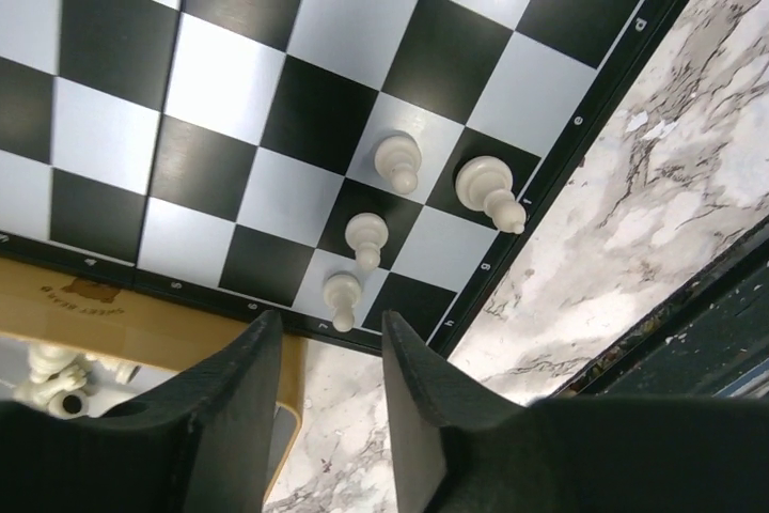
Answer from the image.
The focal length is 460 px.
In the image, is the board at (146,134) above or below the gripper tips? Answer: Above
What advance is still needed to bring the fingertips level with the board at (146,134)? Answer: 0.050 m
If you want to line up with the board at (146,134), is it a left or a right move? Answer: Left
